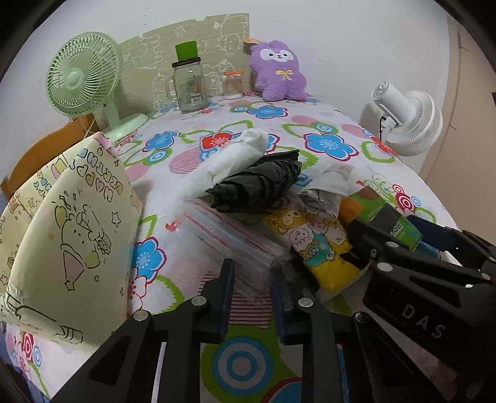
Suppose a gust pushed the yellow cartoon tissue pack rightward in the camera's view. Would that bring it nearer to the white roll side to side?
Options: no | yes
no
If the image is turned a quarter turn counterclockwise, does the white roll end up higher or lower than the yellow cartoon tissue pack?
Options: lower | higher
lower
